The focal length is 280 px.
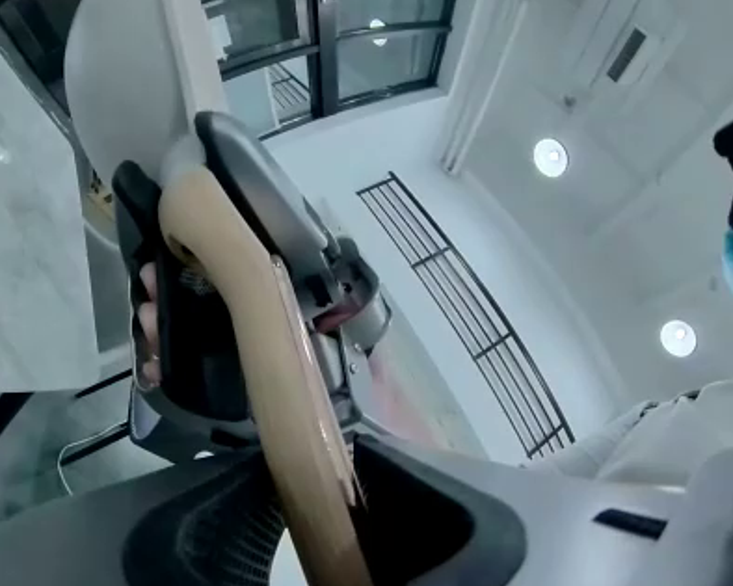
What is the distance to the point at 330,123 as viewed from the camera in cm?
326.8

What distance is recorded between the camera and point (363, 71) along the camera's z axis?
3.148m

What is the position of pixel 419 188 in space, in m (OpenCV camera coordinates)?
(0.904, -1.731, 4.608)

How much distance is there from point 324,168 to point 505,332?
335.6 centimetres

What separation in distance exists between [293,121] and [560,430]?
540.2cm

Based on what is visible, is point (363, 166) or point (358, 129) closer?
point (358, 129)

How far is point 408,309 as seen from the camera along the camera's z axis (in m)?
3.749

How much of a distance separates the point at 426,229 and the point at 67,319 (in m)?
4.353

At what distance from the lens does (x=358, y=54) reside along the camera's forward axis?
9.510 feet

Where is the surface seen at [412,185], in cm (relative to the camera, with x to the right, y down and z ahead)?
(78.6, -180.2, 462.1)

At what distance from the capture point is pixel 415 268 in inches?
158.25

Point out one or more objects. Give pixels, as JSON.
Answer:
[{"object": "handle", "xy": [281, 413]}, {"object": "pan", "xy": [146, 79]}]

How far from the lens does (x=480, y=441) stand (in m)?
3.223

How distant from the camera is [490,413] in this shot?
3370 millimetres

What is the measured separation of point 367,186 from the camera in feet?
14.859

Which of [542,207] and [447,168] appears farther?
[447,168]

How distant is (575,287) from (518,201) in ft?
5.089
